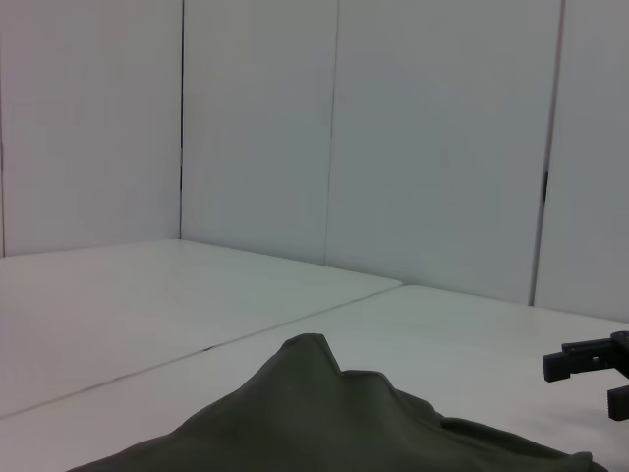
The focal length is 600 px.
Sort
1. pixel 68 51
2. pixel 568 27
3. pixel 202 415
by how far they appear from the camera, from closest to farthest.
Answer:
pixel 202 415
pixel 568 27
pixel 68 51

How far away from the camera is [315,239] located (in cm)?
108.1

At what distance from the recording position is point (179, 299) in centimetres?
79.9

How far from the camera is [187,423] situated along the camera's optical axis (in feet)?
1.44

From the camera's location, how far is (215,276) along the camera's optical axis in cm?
94.6

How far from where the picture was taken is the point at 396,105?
3.119 ft

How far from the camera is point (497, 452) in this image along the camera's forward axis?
1.363 ft

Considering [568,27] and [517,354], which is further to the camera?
[568,27]

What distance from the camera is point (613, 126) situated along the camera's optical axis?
0.78m

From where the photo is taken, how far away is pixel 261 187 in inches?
44.82

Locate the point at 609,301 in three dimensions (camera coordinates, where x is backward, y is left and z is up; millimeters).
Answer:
(-805, -402, -82)

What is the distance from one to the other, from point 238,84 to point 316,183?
25.5 cm

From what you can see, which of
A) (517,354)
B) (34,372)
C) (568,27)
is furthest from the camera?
(568,27)

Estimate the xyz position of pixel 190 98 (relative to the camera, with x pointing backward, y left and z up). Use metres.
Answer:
(-1.213, 0.237, 0.285)

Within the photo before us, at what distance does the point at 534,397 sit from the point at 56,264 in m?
0.75

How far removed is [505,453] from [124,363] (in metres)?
0.34

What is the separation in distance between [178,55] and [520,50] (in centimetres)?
67.2

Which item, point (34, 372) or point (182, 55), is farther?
point (182, 55)

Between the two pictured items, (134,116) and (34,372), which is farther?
(134,116)

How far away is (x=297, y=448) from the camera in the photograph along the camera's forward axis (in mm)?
408

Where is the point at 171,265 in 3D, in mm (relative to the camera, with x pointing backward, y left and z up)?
(-1003, 228, -44)

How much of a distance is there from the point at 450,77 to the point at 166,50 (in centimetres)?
58.1

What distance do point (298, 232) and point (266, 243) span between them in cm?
8.1
